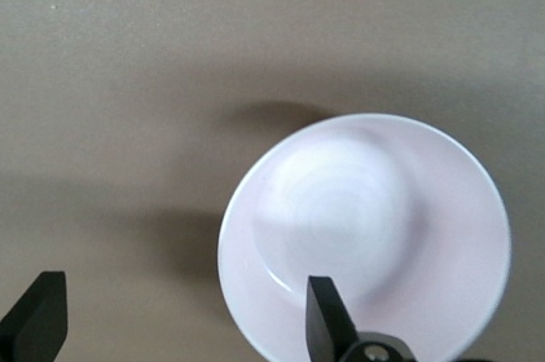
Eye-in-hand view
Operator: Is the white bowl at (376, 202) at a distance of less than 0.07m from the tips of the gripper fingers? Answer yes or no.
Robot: no
